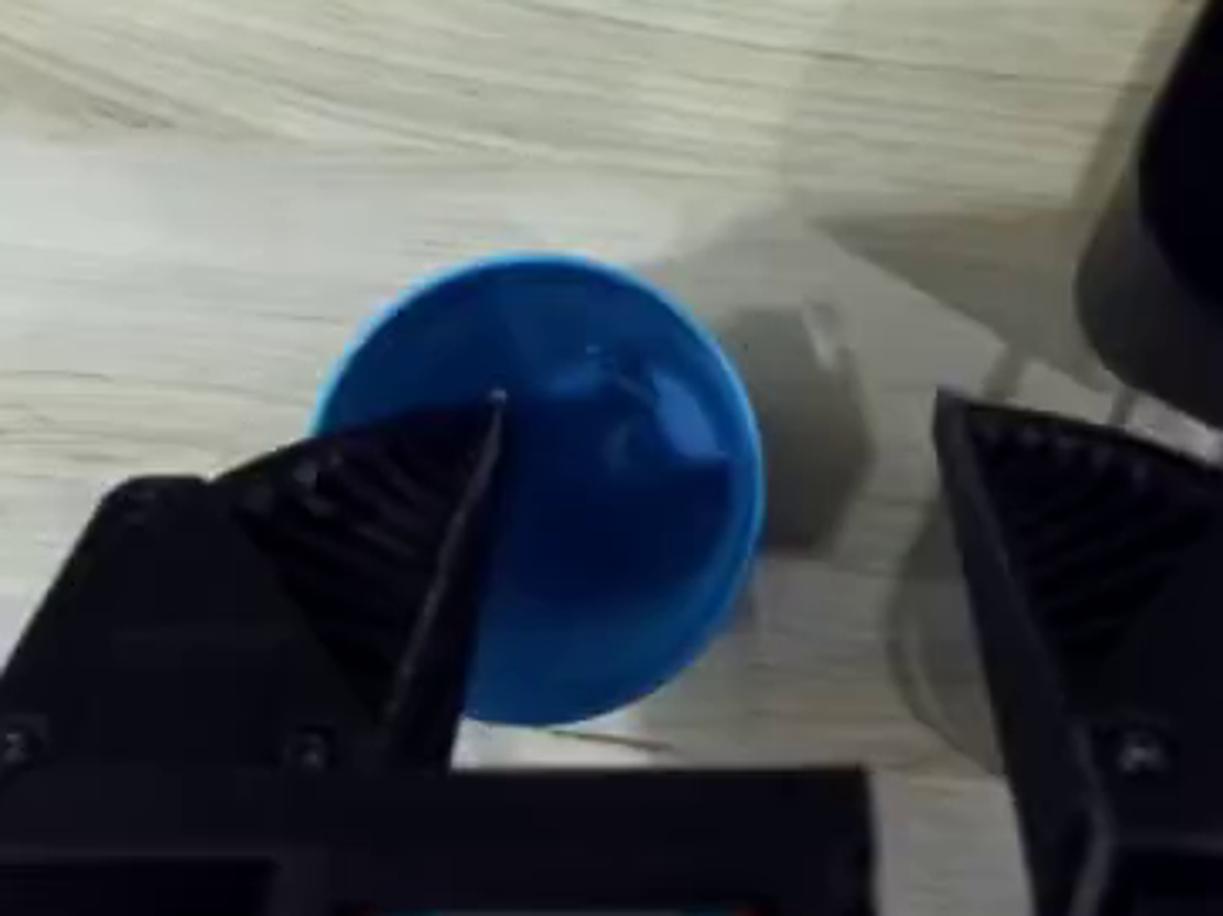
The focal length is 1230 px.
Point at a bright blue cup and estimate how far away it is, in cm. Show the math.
Position in the image: (540, 328)
Edge pixels: (458, 270), (672, 675)
Apparent span = √((672 − 458)² + (675 − 270)²) = 458 px
Real span ≈ 7.9 cm
Depth = focal length × real span / apparent span = 1230 × 7.9 / 458 = 21.2 cm
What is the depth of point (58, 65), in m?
0.323
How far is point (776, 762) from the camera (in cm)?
29.5
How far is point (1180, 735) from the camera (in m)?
0.118
